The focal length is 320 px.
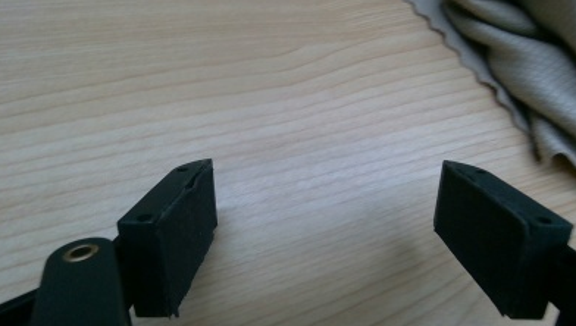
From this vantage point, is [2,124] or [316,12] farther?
[316,12]

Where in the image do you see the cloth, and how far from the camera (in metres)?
(542,66), 0.143 metres

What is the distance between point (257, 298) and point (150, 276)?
39mm

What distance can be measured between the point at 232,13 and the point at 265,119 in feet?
0.221

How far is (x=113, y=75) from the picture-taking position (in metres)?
0.131

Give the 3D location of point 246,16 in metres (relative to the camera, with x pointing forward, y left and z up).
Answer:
(0.158, 0.021, 0.073)

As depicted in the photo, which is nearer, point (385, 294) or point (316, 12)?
point (385, 294)

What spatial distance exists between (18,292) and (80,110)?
0.064m

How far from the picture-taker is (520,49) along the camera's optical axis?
0.146m

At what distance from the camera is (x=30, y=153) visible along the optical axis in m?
0.110

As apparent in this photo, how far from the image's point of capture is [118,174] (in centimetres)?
10.9

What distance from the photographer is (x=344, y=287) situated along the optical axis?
0.319 feet

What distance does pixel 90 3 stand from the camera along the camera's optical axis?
15.1cm

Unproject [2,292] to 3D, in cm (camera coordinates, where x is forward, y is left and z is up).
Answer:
(8.8, 7.8, -3.6)

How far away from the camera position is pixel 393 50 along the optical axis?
0.508ft

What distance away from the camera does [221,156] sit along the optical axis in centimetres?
11.7

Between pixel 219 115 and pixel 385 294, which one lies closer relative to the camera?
pixel 385 294
